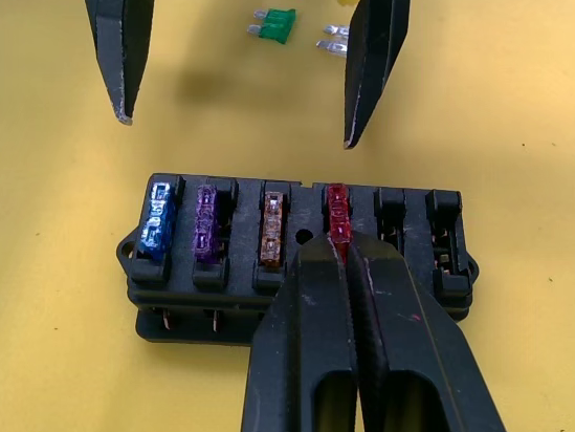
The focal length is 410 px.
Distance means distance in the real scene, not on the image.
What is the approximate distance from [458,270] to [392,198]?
0.026m

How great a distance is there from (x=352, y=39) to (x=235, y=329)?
10.4 centimetres

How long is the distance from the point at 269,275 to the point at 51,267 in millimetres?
73

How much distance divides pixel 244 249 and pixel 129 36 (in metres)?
0.076

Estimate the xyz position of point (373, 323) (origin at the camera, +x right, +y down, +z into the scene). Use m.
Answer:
(0.014, 0.017, 0.065)

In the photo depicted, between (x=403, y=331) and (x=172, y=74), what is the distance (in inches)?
5.53

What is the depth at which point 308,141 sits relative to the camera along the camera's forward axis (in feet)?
0.507

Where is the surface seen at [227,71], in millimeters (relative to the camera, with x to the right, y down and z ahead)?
(-24, -59, 166)

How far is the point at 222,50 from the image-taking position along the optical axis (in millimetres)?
171

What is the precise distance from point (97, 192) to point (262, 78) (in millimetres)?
77

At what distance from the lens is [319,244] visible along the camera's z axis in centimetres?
9.1

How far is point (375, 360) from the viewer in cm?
6.1

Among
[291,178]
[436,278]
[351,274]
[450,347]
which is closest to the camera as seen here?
[450,347]

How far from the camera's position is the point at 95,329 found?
123 mm

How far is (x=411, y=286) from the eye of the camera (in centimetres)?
7.2

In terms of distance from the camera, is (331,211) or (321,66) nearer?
(331,211)

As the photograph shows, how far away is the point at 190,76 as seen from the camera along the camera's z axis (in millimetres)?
164

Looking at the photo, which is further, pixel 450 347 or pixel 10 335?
pixel 10 335

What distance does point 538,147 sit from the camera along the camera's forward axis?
0.160m

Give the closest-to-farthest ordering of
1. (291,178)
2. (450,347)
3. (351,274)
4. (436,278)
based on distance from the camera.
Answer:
(450,347), (351,274), (436,278), (291,178)

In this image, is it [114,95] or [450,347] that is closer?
[450,347]

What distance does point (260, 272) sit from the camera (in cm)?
10.6

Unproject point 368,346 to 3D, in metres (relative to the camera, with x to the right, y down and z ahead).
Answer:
(0.013, 0.021, 0.065)
